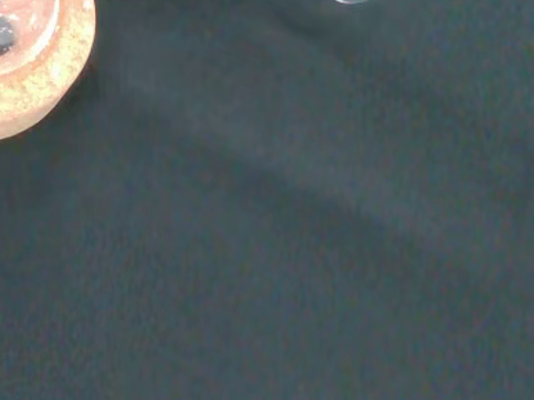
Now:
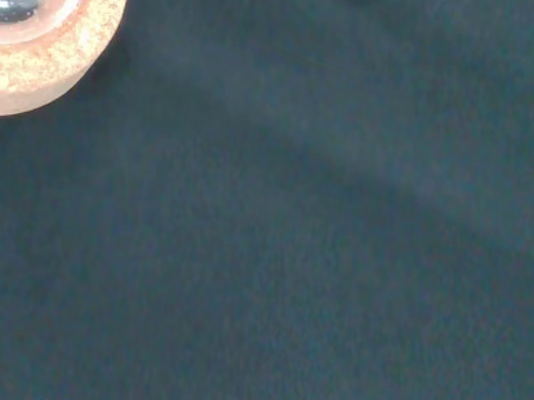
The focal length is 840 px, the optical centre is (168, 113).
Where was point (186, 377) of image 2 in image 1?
[153, 383]
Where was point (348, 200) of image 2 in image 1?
[302, 218]
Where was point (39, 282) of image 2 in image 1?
[15, 296]
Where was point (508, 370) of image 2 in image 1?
[453, 374]
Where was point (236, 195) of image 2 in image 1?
[198, 214]
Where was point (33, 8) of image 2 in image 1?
[9, 45]
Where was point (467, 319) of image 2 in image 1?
[413, 327]
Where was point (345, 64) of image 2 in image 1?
[299, 92]
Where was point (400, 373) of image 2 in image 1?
[352, 378]
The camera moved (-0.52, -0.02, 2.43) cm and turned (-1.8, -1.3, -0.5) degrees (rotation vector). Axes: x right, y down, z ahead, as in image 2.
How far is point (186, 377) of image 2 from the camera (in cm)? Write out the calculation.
Same point in image 1: (153, 383)
Lens distortion: small
With the camera's turn undone = (153, 383) rotated by (1.8, 1.3, 0.5) degrees = (170, 354)
Parallax in y = 354 - 377 = -23 px
Pixels from centre = 354 - 113 = 241 px
Depth = (focal length * move down - pixels from centre * move ahead) / parallax = (840 * (-0.02) - 241 * 2.43) / (-23) = (-16.8 - 585.63) / (-23) = -602.43 / (-23) = 26.2 cm
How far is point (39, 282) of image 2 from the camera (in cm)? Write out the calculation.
Same point in image 1: (15, 296)
Lens distortion: small
With the camera's turn undone = (15, 296) rotated by (1.8, 1.3, 0.5) degrees = (34, 267)
Parallax in y = 267 - 282 = -15 px
Pixels from centre = 267 - 113 = 154 px
Depth = (focal length * move down - pixels from centre * move ahead) / parallax = (840 * (-0.02) - 154 * 2.43) / (-15) = (-16.8 - 374.22) / (-15) = -391.02 / (-15) = 26.1 cm
